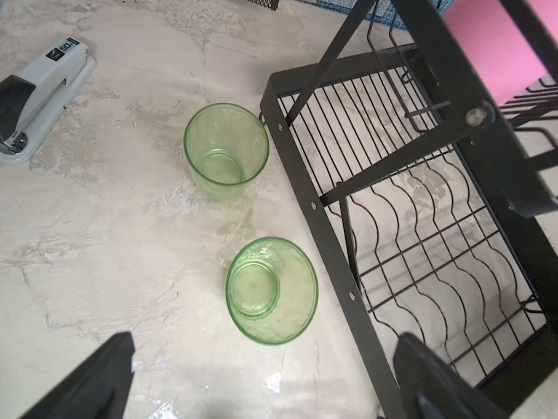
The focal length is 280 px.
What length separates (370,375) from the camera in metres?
0.324

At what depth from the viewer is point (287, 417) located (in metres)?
0.310

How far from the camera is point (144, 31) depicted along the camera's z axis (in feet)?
1.226

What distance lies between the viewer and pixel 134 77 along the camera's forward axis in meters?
0.353

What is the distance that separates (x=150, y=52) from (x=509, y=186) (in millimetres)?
413

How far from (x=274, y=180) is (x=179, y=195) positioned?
0.121 m

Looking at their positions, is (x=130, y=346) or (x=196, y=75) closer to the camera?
(x=130, y=346)

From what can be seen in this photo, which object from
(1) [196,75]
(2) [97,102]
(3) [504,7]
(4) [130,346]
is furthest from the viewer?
(1) [196,75]

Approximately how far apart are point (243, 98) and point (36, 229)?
0.283 meters

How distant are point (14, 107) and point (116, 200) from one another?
4.85 inches

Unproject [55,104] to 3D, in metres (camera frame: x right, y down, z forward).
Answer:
(-0.260, -0.114, 0.308)

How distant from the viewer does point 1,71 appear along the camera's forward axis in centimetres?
30.9

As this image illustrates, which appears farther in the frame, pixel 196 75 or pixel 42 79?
pixel 196 75

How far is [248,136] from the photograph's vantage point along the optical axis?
1.017ft

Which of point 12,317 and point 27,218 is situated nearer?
point 12,317

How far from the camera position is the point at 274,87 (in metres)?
0.343

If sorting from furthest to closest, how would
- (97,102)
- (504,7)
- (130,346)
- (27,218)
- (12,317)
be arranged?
(97,102)
(27,218)
(12,317)
(504,7)
(130,346)

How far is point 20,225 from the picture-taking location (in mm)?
280

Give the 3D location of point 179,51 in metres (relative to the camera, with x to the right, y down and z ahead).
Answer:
(-0.142, -0.211, 0.381)

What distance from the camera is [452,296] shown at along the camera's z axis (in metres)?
0.393

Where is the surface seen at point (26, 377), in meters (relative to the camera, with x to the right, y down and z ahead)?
(-0.229, 0.142, 0.255)

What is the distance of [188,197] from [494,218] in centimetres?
43.6

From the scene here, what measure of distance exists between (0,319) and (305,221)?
12.77 inches
